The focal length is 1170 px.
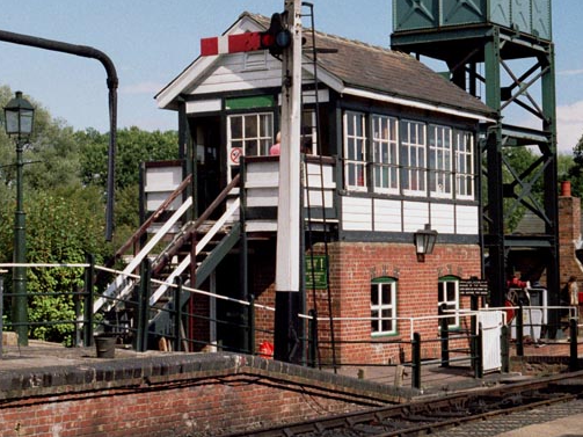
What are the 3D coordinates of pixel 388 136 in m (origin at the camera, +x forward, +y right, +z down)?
(23.03, 1.92, -1.62)

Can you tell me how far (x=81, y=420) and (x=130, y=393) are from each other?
2.72 ft

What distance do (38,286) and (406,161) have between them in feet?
25.5

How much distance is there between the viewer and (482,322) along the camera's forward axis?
2024 cm

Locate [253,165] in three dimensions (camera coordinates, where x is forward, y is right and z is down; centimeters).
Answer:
(2087, -69, -96)

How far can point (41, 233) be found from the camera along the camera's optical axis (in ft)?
78.7

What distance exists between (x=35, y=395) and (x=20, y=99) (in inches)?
278

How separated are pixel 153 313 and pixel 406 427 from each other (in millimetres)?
5963

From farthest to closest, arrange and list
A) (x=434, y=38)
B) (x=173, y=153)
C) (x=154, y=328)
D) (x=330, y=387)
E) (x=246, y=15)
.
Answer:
(x=173, y=153) → (x=434, y=38) → (x=246, y=15) → (x=154, y=328) → (x=330, y=387)

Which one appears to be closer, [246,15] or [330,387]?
[330,387]

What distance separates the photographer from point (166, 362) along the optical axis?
1310 cm

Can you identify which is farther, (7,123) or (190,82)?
(190,82)

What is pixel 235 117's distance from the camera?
22710 millimetres

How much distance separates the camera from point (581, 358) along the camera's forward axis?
23.7 m

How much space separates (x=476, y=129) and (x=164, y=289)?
9.66m

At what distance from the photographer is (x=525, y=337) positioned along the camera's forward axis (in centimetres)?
2764

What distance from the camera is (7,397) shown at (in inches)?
433

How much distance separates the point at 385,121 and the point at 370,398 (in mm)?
7764

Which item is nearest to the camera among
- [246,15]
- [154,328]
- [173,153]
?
[154,328]

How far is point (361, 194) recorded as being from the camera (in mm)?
21982

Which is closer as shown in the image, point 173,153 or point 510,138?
point 510,138

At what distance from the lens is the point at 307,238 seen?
70.2 feet

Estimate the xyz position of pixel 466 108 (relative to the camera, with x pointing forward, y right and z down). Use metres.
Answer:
(25.18, 3.76, -2.37)
